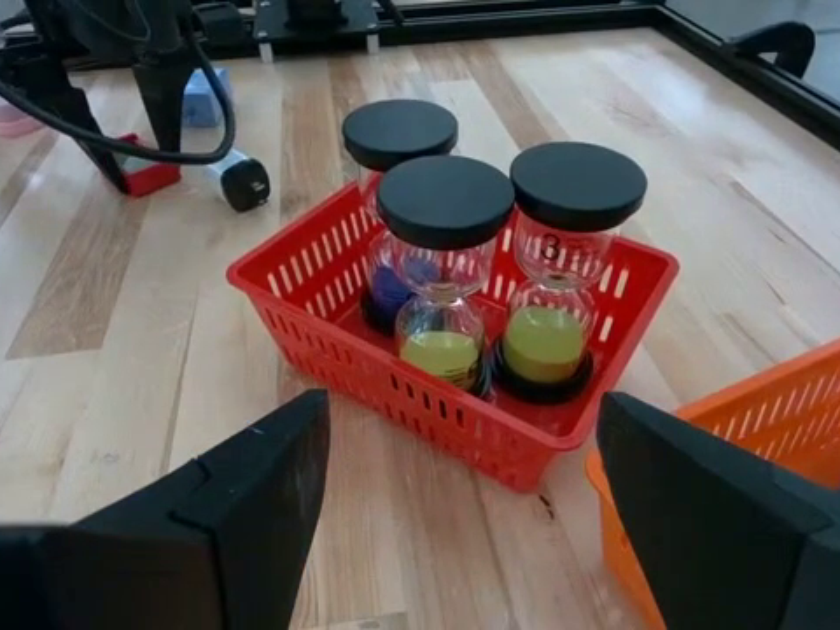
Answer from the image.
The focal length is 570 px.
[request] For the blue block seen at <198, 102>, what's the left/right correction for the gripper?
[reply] 18.0 cm left or so.
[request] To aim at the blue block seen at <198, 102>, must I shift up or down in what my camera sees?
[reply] Up, as the camera sees it.
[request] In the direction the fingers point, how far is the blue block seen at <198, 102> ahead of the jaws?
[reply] 38.4 cm from the fingertips.
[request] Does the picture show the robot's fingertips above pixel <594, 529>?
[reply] Yes.
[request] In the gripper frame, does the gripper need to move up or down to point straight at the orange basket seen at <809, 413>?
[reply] You'd move down.
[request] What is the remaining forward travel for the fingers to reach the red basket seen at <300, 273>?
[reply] Around 15.6 cm to go.
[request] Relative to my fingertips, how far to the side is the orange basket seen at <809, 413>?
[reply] 13.8 cm right, roughly.
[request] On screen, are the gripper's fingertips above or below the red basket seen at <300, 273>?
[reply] In the photo, the gripper's fingertips are below the red basket seen at <300, 273>.
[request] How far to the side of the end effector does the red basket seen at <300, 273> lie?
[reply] That's 6.2 cm left.
